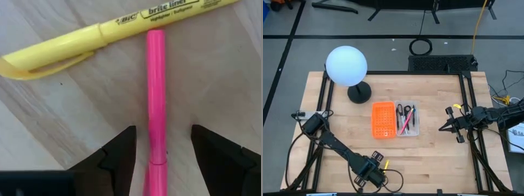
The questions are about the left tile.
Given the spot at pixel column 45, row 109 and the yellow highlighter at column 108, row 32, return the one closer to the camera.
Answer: The yellow highlighter at column 108, row 32.
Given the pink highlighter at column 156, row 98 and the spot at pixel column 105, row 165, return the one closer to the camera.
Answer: The spot at pixel column 105, row 165.
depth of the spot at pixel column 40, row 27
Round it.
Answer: ~10 centimeters.
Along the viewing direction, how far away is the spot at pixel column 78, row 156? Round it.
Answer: ~11 centimeters.
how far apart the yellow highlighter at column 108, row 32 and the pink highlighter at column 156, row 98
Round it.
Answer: ~4 centimeters.
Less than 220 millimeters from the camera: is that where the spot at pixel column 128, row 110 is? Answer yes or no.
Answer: Yes.
